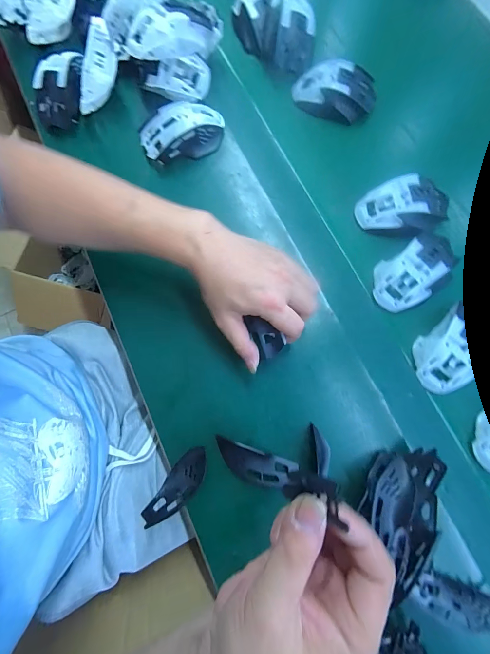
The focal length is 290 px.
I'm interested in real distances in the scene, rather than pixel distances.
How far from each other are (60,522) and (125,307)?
0.241 m

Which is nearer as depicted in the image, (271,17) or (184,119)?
(184,119)

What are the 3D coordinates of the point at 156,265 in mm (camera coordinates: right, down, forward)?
(-113, -78, 371)

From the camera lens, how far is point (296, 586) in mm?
153

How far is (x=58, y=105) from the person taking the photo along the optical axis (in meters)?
0.401

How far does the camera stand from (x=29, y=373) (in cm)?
32.6

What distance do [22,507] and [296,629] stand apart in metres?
0.265

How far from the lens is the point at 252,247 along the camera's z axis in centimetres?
28.6

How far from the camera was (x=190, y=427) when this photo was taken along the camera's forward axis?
1.101ft

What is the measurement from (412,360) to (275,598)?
0.942 feet

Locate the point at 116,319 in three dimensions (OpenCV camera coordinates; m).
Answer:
(-0.166, -0.010, 0.375)

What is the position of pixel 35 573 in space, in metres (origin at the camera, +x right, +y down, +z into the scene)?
(-0.194, 0.229, 0.270)

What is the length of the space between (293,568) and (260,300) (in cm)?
19.3

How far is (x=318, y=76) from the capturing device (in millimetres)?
412

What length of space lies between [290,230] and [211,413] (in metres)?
0.252

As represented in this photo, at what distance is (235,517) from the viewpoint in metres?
0.313

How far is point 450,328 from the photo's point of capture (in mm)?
328

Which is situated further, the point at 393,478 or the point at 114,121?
the point at 114,121

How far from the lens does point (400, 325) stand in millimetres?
358

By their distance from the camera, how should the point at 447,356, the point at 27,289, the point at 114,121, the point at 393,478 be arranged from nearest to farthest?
the point at 393,478 < the point at 447,356 < the point at 114,121 < the point at 27,289

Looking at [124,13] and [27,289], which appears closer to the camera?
[124,13]

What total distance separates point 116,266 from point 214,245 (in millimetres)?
174

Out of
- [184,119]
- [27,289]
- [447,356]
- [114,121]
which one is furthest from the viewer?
[27,289]
